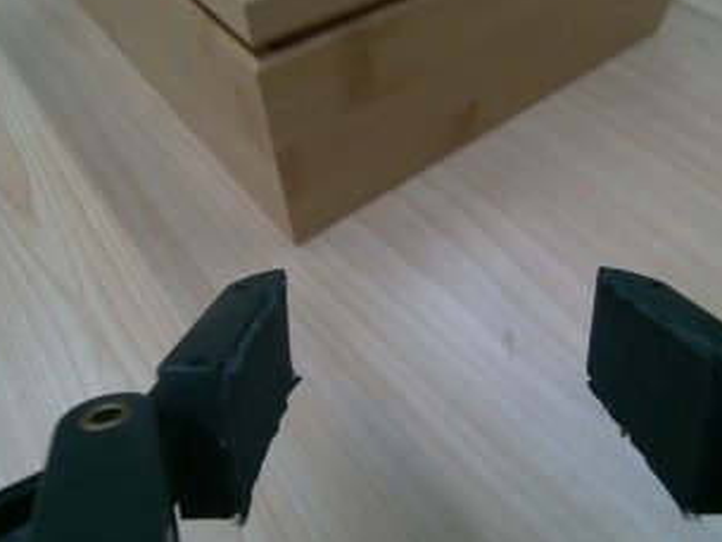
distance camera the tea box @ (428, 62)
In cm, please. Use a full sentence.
The camera is separated from the tea box @ (428, 62) by 16.8 cm.
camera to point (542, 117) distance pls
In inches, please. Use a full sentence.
In camera coordinates, point (542, 117) has a depth of 8.9 in.
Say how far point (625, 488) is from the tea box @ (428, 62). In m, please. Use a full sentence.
The actual distance between point (625, 488) and the tea box @ (428, 62) is close to 0.142 m.
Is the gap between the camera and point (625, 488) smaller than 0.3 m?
Yep
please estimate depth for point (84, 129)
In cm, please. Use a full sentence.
Point (84, 129) sits 22.9 cm from the camera.
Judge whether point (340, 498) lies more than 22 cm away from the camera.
Nope
